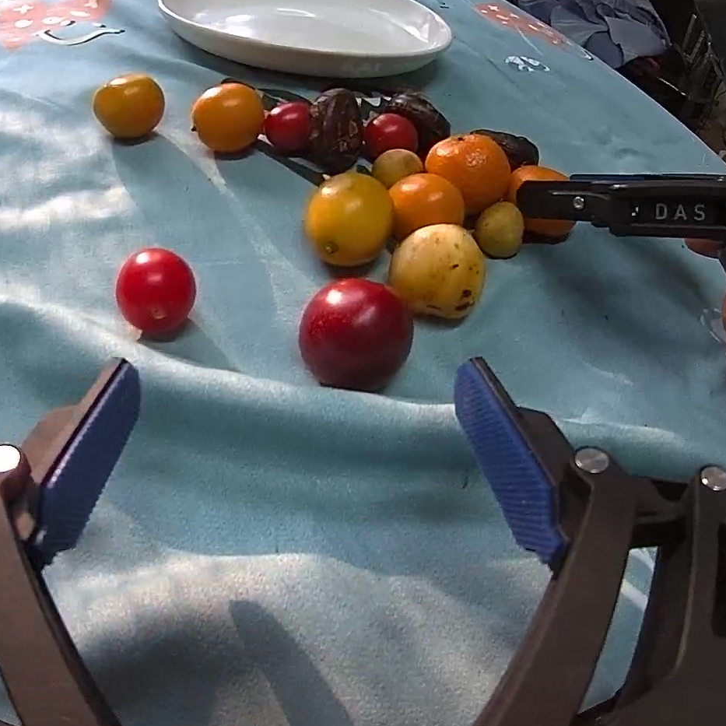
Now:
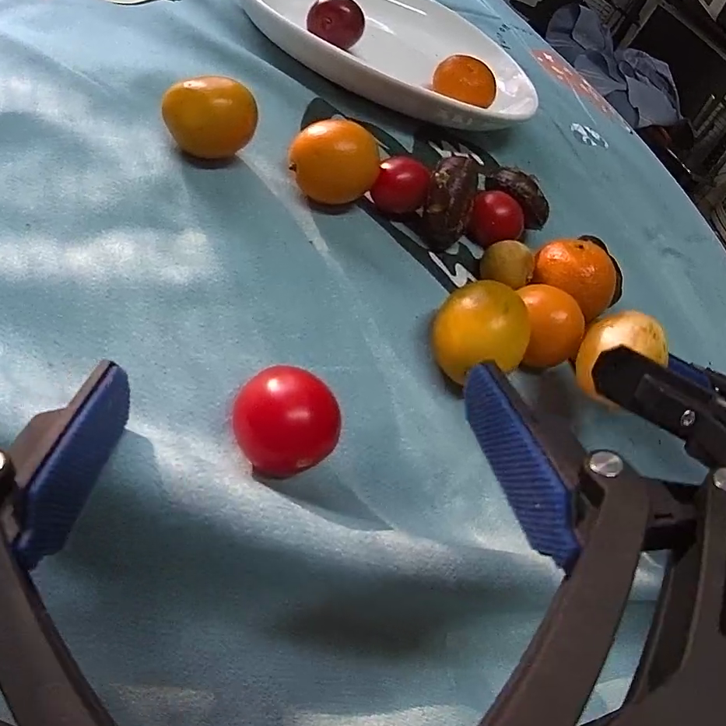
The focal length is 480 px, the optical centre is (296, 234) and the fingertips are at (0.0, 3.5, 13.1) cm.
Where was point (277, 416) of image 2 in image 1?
[140, 281]
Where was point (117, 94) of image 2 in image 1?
[65, 108]
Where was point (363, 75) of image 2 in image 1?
[269, 51]
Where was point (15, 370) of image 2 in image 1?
out of view
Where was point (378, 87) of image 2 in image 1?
[283, 58]
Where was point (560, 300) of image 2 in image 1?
[435, 184]
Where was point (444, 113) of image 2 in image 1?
[348, 65]
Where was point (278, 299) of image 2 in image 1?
[178, 221]
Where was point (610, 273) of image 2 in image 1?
[497, 156]
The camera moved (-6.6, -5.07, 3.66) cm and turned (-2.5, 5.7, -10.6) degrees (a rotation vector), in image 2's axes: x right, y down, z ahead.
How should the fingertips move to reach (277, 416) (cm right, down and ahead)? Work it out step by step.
Same point in image 1: (140, 281)
Lens distortion: small
Corrected for the turn = (140, 281) rotated by (2.5, -5.7, 10.6) degrees = (82, 226)
Shift in x = 82 - 277 = -195 px
Pixels from centre = 82 - 296 = -214 px
Depth = (focal length * move right - pixels from centre * move ahead) / shift = (480 * (-6.6) - (-214) * 3.66) / (-195) = (-3168 - (-783.24)) / (-195) = -2384.76 / (-195) = 12.2 cm
Right of the camera: about -0.5 cm
Down from the camera: about 4.9 cm
Offset = (right, down, depth) - fingertips = (-0.5, 4.9, 12.2) - (0.0, 3.5, 13.1) = (-0.5, 1.4, -0.9) cm
If I closed now, would that point be between the fingertips? maybe
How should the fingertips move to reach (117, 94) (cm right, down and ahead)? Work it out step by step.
Same point in image 1: (65, 108)
Lens distortion: too large to triangulate
Depth: about 21.4 cm
Right of the camera: about -8.6 cm
Down from the camera: about -6.8 cm
Offset = (right, down, depth) - fingertips = (-8.6, -6.8, 21.4) - (0.0, 3.5, 13.1) = (-8.6, -10.3, 8.3) cm
If I closed now, would that point be between the fingertips? no
